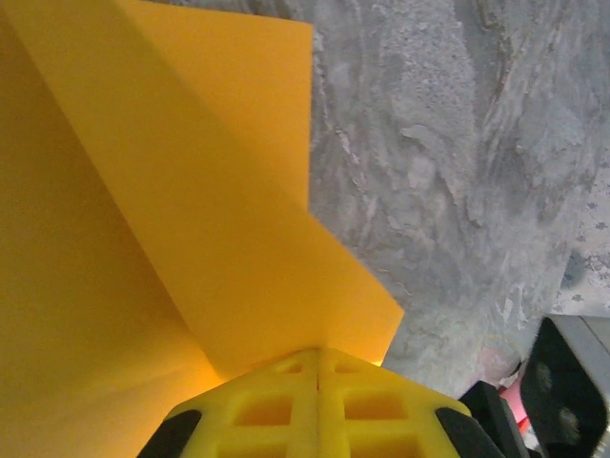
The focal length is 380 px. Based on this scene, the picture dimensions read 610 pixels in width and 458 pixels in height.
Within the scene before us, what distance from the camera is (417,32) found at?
5.52 inches

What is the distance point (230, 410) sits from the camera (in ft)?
0.211

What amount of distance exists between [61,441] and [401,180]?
13.9cm

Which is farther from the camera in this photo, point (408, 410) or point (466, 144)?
point (466, 144)

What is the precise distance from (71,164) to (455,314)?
0.770 feet

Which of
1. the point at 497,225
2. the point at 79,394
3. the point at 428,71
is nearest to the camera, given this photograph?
the point at 79,394

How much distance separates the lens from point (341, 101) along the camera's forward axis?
0.398 ft

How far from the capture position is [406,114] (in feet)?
0.487

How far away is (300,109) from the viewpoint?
107mm

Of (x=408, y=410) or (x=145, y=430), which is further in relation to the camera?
(x=145, y=430)

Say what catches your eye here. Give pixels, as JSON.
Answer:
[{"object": "folded paper", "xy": [192, 211]}]

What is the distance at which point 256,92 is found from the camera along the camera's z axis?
0.308 feet

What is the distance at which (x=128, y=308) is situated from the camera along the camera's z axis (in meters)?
0.086

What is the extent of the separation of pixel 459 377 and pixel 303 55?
274 millimetres

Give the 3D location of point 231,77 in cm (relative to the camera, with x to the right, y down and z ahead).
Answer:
(-1.9, -3.6, 8.8)

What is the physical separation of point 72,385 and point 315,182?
84mm

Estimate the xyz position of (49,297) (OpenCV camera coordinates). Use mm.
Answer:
(-52, 14, 74)

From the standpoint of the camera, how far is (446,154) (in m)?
0.180
